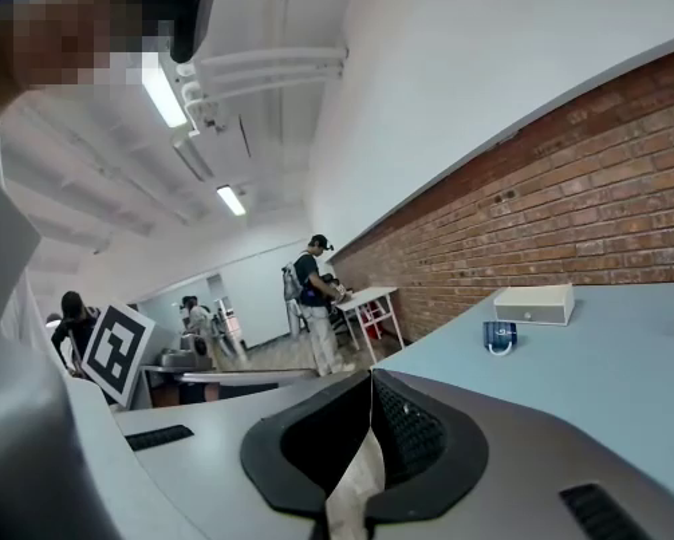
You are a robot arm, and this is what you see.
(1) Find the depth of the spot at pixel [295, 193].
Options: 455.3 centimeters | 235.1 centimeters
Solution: 455.3 centimeters
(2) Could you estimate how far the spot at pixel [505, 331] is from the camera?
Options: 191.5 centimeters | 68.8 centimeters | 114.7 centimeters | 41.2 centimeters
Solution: 41.2 centimeters
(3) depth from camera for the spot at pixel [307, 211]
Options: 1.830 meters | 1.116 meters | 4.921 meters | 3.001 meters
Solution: 4.921 meters
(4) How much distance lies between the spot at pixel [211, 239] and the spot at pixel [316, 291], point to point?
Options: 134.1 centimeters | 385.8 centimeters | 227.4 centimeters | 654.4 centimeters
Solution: 385.8 centimeters
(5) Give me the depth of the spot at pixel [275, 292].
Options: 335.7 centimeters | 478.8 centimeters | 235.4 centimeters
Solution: 478.8 centimeters
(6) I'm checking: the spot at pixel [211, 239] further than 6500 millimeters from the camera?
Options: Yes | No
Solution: No
